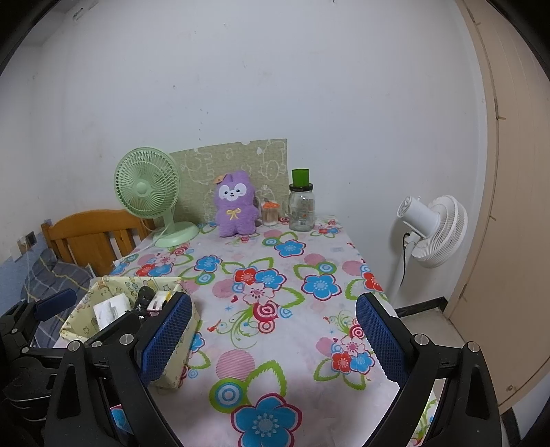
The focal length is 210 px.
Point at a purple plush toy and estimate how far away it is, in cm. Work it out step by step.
Location: (236, 205)
Edges: (215, 205), (253, 202)
Size in the image = √((253 − 215)² + (205 − 202)²) = 38 px
Actual size ≈ 12.5 cm
Distance from the camera = focal length × actual size ÷ size in the image = 210 × 12.5 ÷ 38 = 69.1 cm
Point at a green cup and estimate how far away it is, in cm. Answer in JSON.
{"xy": [300, 177], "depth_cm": 59.6}
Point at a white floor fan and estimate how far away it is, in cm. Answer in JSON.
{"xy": [433, 230], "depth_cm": 59.5}
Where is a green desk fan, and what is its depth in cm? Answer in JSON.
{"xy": [148, 193], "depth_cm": 50.9}
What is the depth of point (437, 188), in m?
0.72
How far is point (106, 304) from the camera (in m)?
0.25
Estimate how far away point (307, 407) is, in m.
0.20
